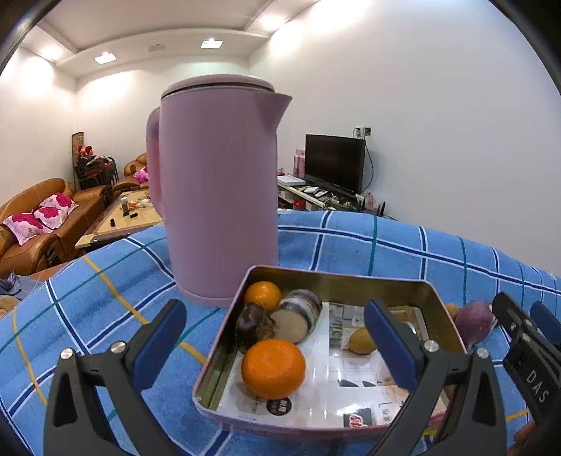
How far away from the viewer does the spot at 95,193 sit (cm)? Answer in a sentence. The estimated depth of the spot at 95,193 from the camera is 223.0 centimetres.
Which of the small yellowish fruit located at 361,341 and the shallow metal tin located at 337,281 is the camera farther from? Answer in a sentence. Of the small yellowish fruit located at 361,341 and the shallow metal tin located at 337,281, the camera is farther from the shallow metal tin.
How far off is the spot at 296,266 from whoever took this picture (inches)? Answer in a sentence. The camera sees the spot at 296,266 at a depth of 11.8 inches.
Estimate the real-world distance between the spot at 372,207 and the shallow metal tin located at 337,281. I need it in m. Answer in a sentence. Going straight from the spot at 372,207 to the shallow metal tin located at 337,281 covers 1.413 metres.
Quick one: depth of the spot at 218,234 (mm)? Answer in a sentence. Seen from the camera, the spot at 218,234 lies at a depth of 196 millimetres.
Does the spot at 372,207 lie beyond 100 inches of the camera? No
